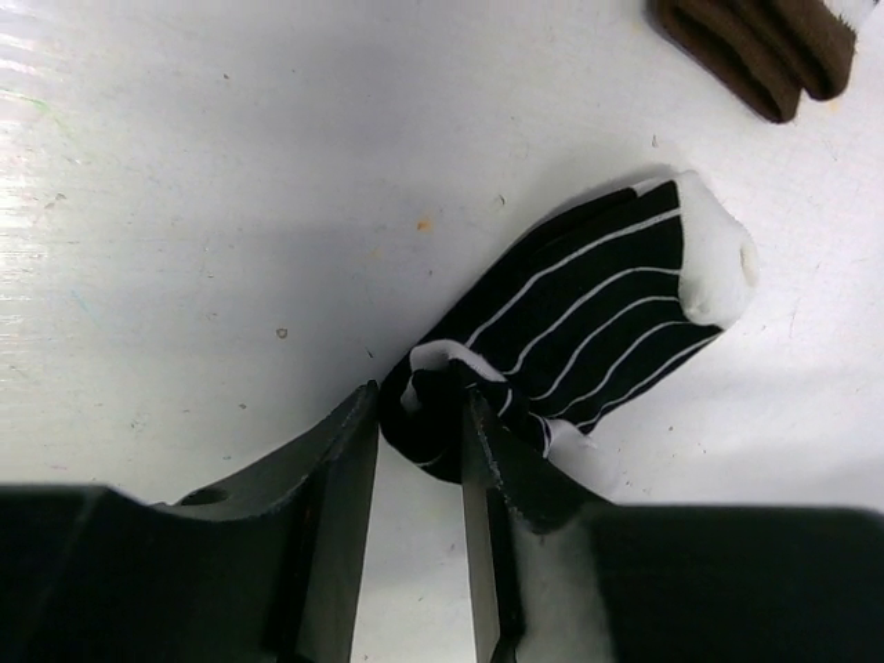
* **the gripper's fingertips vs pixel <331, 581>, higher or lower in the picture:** higher
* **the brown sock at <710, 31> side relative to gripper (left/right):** right
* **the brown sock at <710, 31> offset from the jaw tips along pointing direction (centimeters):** 6
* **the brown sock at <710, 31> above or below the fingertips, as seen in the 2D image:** above
